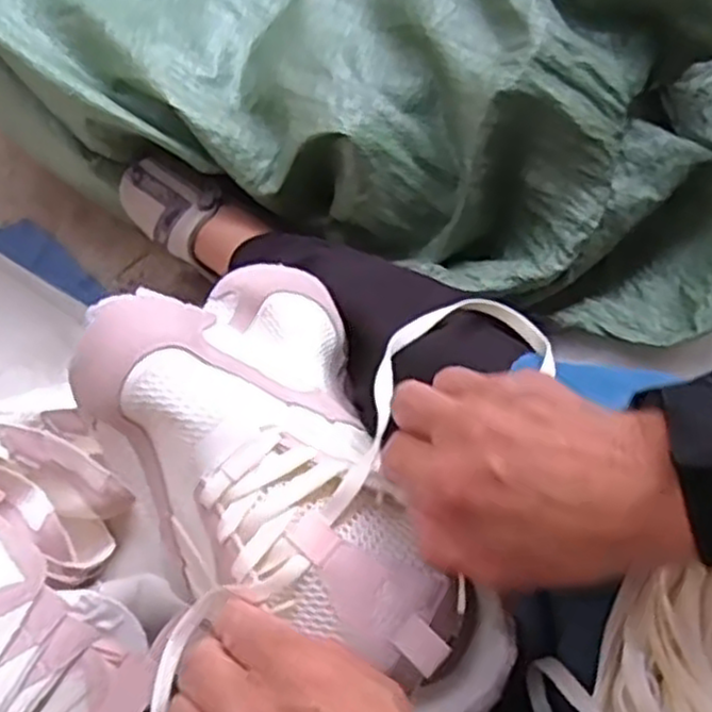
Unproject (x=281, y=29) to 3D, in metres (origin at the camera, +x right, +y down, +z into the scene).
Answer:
(-0.070, -0.311, 0.739)

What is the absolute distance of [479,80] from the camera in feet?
2.169

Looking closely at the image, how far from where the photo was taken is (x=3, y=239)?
2.778ft

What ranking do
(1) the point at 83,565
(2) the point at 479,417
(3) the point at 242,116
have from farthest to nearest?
(3) the point at 242,116 → (1) the point at 83,565 → (2) the point at 479,417

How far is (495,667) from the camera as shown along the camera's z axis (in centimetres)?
35.4

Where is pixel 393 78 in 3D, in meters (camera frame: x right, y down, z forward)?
(0.035, -0.258, 0.718)

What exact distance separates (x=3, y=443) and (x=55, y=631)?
0.167 metres

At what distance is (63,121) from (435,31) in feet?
1.134

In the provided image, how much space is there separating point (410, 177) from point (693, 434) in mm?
481

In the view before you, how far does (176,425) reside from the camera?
34.4 centimetres

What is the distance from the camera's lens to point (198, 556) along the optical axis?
35.7cm

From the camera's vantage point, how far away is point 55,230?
0.864 m

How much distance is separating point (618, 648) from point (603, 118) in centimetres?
50.5

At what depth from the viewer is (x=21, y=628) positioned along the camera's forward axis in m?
0.516

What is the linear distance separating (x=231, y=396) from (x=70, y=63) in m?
0.508

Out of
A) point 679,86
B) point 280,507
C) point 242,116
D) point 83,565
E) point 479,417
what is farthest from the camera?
point 679,86

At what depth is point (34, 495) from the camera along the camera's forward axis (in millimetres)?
650

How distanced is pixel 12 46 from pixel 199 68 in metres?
0.160

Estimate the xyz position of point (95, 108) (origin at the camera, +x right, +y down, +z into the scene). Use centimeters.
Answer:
(-22.8, -21.8, 69.3)

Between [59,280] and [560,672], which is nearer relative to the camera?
[560,672]

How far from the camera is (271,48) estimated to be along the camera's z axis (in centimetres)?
73.2

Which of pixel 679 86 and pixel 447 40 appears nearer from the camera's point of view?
pixel 447 40
